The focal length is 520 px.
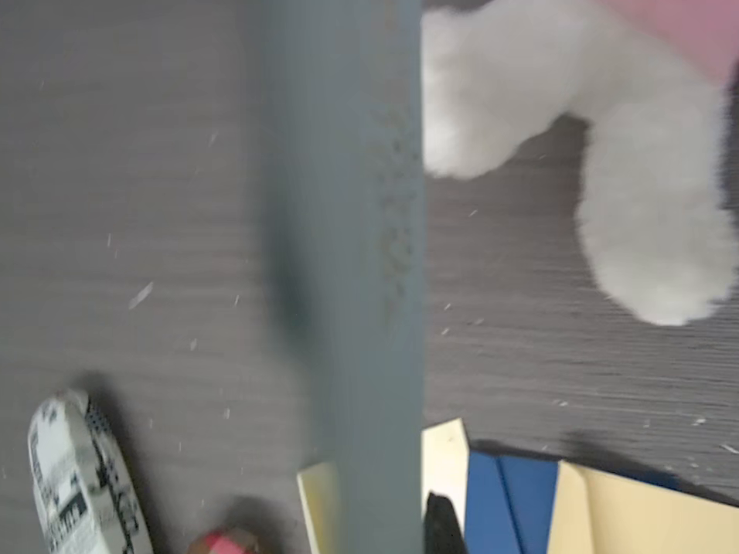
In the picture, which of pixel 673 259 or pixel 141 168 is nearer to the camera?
pixel 673 259

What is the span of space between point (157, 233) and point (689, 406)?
1.218 feet

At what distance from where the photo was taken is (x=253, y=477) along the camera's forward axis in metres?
0.350

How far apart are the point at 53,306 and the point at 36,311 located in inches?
0.65

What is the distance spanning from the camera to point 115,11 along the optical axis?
1.560ft

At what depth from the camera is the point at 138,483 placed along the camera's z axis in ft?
1.255

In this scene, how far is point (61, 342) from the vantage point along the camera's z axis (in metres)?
0.429

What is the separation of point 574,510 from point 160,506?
10.40 inches

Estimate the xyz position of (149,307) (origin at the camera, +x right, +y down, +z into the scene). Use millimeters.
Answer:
(-156, 18, 404)

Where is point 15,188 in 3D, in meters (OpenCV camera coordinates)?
(-0.297, -0.073, 0.478)

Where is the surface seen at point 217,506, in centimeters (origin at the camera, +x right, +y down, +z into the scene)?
(-9.2, 13.3, 35.7)

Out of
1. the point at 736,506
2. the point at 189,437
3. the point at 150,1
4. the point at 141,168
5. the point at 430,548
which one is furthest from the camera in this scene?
the point at 150,1

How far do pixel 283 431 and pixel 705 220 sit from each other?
0.266 metres

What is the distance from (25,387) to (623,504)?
16.64 inches

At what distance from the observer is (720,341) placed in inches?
10.08

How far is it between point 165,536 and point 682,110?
381mm

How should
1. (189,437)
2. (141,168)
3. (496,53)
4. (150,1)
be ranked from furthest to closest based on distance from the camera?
(150,1)
(141,168)
(189,437)
(496,53)

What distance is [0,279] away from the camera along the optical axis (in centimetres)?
46.6

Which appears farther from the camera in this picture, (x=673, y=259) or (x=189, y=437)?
(x=189, y=437)

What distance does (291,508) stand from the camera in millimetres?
337

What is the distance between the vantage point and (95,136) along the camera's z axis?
455mm

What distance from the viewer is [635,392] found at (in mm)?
270

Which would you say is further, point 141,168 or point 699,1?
point 141,168
